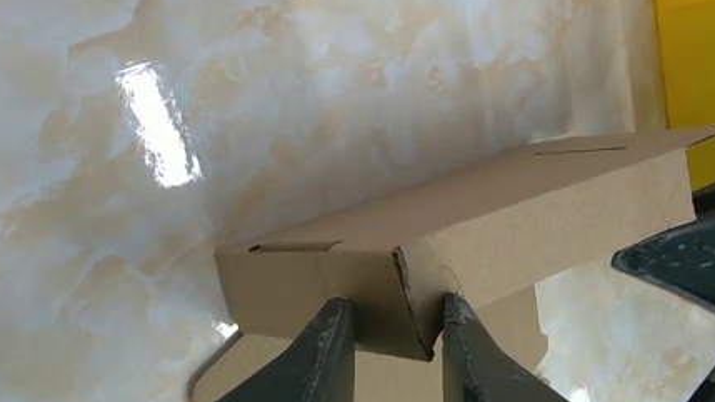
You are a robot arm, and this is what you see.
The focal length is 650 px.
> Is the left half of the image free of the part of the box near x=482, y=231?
yes
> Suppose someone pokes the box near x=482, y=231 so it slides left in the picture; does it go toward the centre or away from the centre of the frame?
toward the centre
